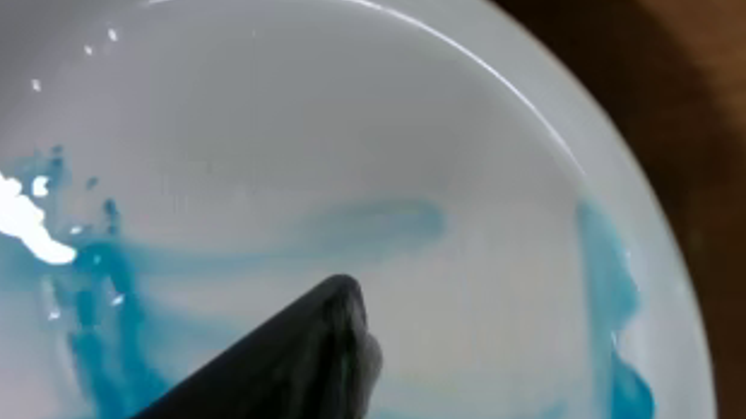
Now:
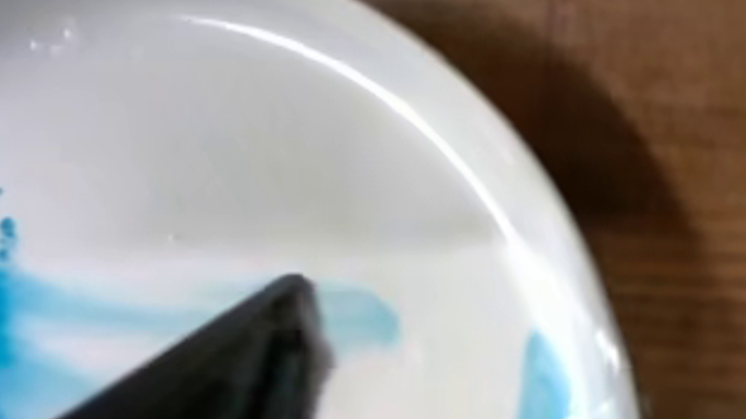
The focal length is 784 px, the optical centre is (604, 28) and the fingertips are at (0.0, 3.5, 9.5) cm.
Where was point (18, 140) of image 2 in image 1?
[99, 130]
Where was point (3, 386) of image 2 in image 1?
[145, 340]
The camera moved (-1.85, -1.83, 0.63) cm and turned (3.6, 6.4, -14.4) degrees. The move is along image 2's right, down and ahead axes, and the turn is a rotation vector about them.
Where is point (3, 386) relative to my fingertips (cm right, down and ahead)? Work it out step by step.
Match in image 1: (145, 340)
Lens distortion: small
With the camera's turn undone = (145, 340) rotated by (-3.6, -6.4, 14.4) degrees = (-73, 276)
Disparity in y = 276 − 386 = -110 px
Pixels from centre = 276 − 28 = 248 px
Depth = (focal length × move down − pixels from centre × move ahead) / disparity = (784 × (-1.83) − 248 × 0.63) / (-110) = (-1434.72 − 156.24) / (-110) = -1590.96 / (-110) = 14.5 cm
Right of the camera ≈ -11.3 cm
Down from the camera ≈ 6.7 cm
Offset = (right, down, depth) − fingertips = (-11.3, 6.7, 14.5) − (0.0, 3.5, 9.5) = (-11.3, 3.2, 5.0) cm
Would closing now pinch that exact spot? no
